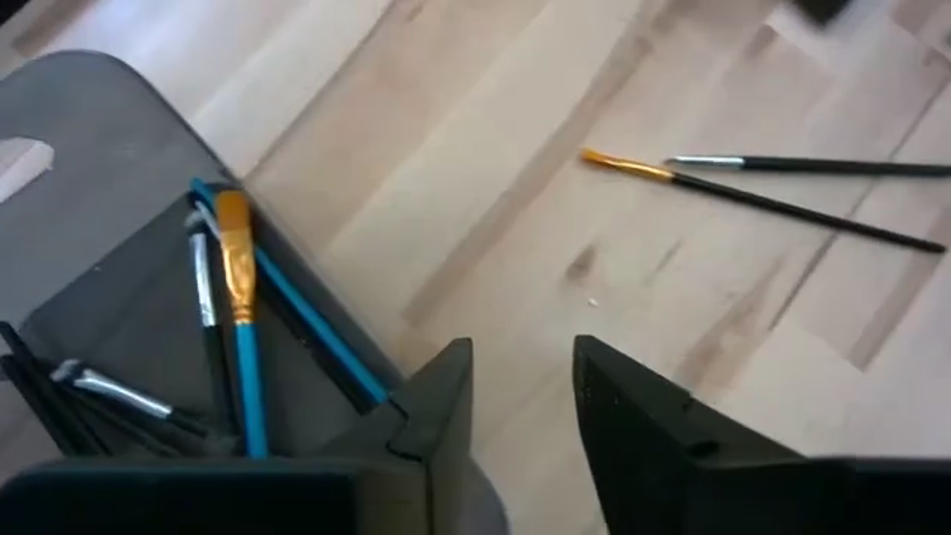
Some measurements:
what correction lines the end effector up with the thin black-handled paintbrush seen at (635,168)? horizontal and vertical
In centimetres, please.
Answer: right by 6.0 centimeters, up by 2.5 centimeters
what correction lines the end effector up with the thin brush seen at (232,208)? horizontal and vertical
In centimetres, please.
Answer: left by 11.5 centimeters, up by 1.1 centimeters
